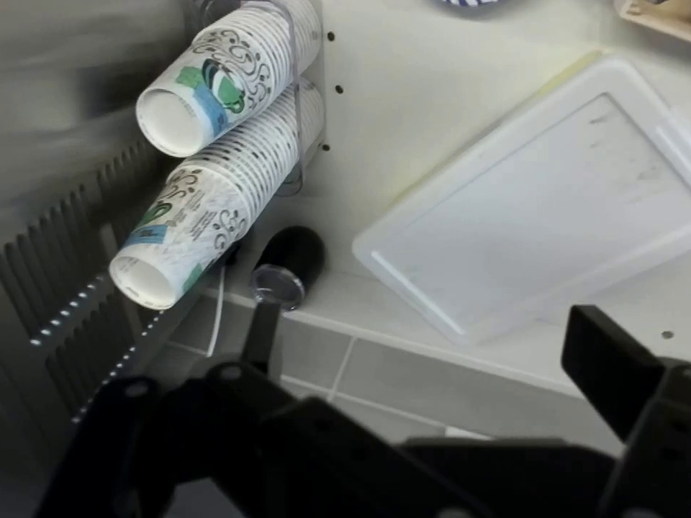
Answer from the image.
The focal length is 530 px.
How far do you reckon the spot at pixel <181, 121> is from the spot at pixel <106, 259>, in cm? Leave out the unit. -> 15.4
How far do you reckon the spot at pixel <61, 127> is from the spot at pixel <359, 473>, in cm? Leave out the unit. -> 40.6
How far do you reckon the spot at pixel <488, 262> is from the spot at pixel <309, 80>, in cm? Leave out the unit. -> 29.2
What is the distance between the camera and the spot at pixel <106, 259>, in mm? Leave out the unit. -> 484
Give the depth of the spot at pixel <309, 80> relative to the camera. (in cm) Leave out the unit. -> 61.4
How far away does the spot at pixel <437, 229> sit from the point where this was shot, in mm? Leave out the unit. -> 585
